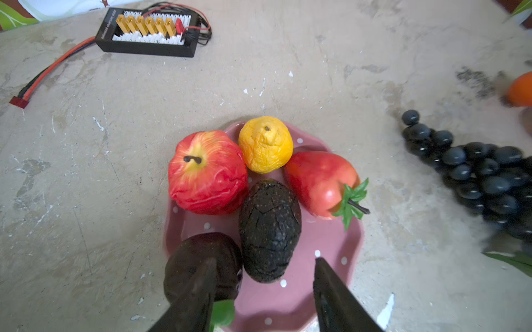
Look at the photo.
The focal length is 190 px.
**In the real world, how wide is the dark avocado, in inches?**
approximately 2.0 in

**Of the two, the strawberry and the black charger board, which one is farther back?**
the black charger board

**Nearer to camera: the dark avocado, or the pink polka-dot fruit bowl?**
the dark avocado

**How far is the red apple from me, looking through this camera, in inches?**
approximately 5.6 in

